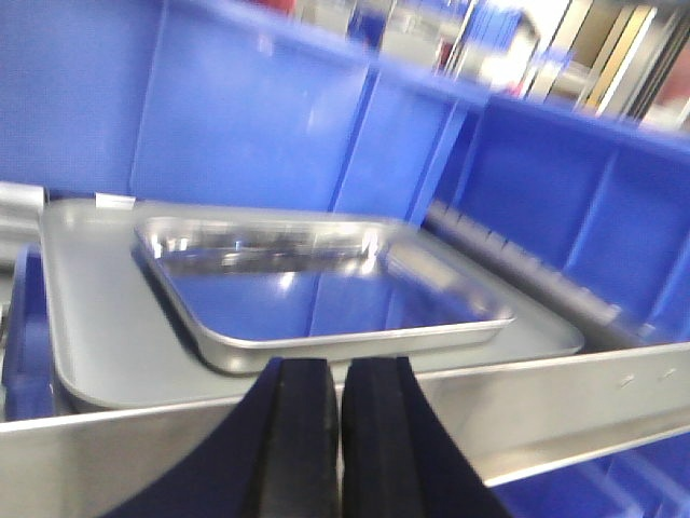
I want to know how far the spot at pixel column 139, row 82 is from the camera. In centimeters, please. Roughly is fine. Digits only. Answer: 40
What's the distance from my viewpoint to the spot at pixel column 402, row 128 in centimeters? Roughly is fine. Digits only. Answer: 54
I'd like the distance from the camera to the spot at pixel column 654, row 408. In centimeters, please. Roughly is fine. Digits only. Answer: 44
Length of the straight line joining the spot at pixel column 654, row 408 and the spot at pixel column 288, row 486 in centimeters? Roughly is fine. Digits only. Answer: 47
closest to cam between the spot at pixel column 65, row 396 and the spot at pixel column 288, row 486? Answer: spot at pixel column 288, row 486
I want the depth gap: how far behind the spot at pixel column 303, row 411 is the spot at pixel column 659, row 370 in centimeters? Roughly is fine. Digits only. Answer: 33
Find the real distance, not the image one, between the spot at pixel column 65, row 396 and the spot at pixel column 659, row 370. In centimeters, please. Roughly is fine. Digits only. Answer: 42
